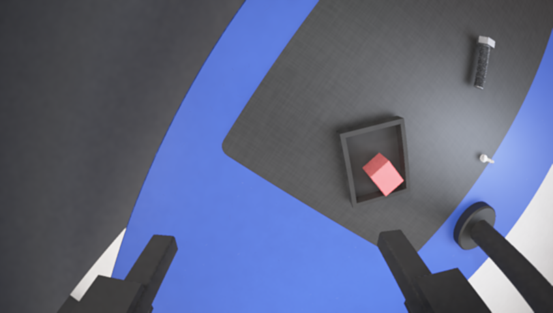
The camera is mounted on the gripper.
**distance camera the tray at column 367, row 150
Measure in mm.**
approx. 303 millimetres

**distance camera the bolt at column 482, row 60
Measure in mm.**
approx. 246 millimetres

**distance camera the block at column 383, row 173
Measure in mm.**
approx. 276 millimetres

**distance camera the spot at pixel column 115, row 21
Measure in mm.**
approx. 334 millimetres

**distance camera the spot at pixel column 25, row 162
Measure in mm.**
approx. 280 millimetres

**distance camera the spot at pixel column 470, row 270
Measure in mm.**
approx. 383 millimetres

**Give me the depth of the spot at pixel column 368, row 74. Measure in mm.**
approx. 277 millimetres

